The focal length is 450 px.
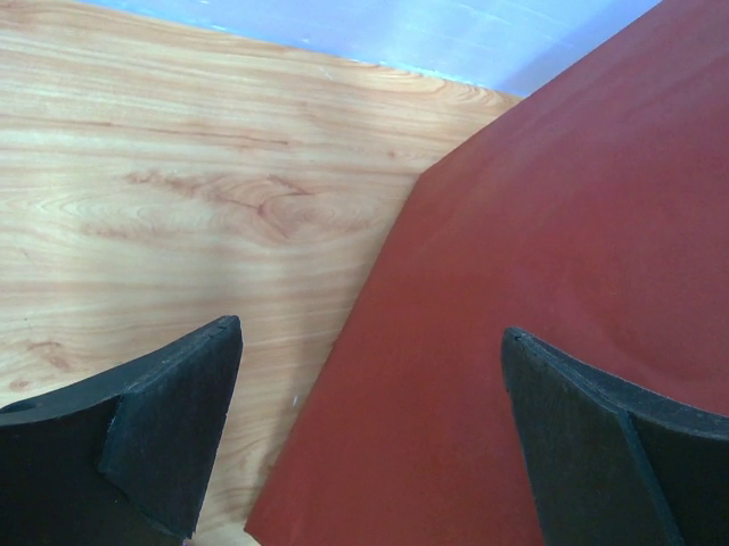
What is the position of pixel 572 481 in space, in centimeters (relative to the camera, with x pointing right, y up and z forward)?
(4.3, -4.4, 9.5)

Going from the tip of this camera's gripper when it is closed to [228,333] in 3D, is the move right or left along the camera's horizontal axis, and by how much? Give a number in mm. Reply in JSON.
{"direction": "left", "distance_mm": 43}

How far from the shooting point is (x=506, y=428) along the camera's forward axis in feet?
0.49

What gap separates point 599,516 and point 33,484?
0.09 m

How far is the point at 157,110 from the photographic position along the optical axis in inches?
12.21

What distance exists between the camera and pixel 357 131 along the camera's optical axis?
1.304ft

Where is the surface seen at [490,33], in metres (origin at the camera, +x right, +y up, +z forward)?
(0.114, 0.235, 0.424)

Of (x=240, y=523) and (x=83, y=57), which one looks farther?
(x=83, y=57)

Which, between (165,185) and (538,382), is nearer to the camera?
(538,382)

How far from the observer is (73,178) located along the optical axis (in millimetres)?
272

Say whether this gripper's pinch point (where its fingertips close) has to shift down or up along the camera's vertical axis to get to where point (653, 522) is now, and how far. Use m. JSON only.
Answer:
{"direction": "down", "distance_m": 0.020}

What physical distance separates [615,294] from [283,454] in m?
0.23

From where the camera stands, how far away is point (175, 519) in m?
0.10

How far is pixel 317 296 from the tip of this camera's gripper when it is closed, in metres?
0.19

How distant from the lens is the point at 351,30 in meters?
0.38

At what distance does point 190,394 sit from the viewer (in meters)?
0.11

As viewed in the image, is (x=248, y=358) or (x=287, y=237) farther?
(x=287, y=237)

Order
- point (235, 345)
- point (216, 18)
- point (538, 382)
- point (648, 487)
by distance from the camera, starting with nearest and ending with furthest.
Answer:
point (648, 487) < point (538, 382) < point (235, 345) < point (216, 18)

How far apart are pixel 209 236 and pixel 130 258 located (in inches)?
2.03

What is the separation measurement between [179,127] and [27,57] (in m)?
0.09

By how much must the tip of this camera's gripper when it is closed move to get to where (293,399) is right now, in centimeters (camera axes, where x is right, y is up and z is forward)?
(-5.3, -6.6, 15.7)

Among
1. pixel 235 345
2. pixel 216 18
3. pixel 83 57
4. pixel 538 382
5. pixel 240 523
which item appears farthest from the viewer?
pixel 216 18

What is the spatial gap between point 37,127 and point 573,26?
46.7cm

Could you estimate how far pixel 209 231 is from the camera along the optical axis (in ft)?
1.01

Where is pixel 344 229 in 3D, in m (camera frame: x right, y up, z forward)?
(-0.022, 0.039, 0.364)

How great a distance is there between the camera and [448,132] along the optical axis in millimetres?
459

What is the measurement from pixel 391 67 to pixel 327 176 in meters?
0.15
